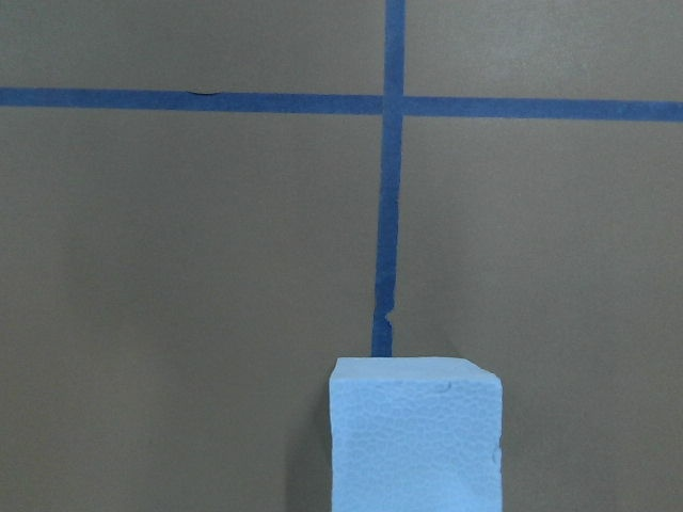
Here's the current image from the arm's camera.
**Camera distance of the spot at pixel x=116, y=50?**
Approximately 9.9 inches.

**how far away is the spot at pixel x=655, y=67 from the camera in this shot**
Approximately 9.3 inches.

**The spot at pixel x=565, y=459 and the spot at pixel x=655, y=67: distance?**
Approximately 7.5 inches.

**Estimate the distance between the camera and the spot at pixel x=498, y=277.**
Approximately 9.2 inches.

**Depth of the spot at pixel x=565, y=459 from the viewer?**
Approximately 8.8 inches.

**Estimate the distance between the camera and the spot at pixel x=217, y=187.**
Approximately 9.6 inches.

**Less than 20 inches between the lens and the spot at pixel x=470, y=97?**
Yes.

